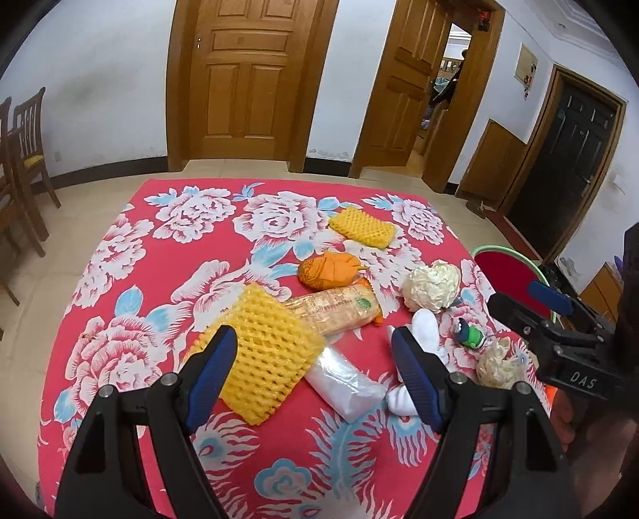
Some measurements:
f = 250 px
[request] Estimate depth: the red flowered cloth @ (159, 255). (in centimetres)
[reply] 23.4 cm
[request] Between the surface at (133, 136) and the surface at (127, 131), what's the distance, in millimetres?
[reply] 66 mm
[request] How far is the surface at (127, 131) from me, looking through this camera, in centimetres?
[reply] 110.7 cm
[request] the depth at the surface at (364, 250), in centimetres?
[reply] 30.2 cm
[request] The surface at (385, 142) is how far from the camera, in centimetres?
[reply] 196.5 cm
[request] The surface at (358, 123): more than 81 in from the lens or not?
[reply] nope
